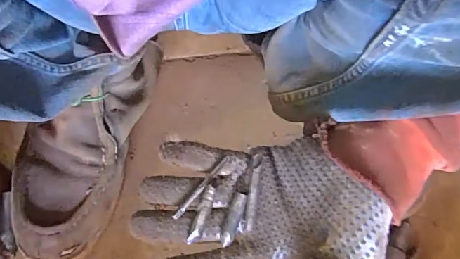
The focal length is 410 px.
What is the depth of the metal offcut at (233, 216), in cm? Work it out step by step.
Endpoints: (241, 192), (226, 247)
Actual span ≈ 4.1 cm
Span in the image = √((241 − 226)² + (247 − 192)²) = 57 px
Distance = focal length × actual span / span in the image = 410 × 4.1 / 57 = 29.5 cm
